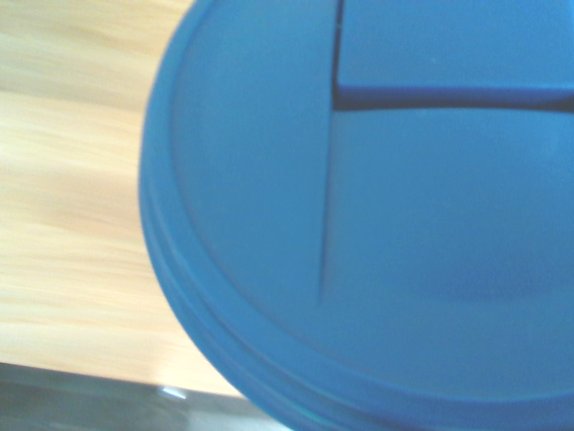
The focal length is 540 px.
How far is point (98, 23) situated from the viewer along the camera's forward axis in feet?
1.449

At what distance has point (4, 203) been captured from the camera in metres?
0.402

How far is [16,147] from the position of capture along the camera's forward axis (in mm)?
413

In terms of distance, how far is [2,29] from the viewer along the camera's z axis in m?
0.433
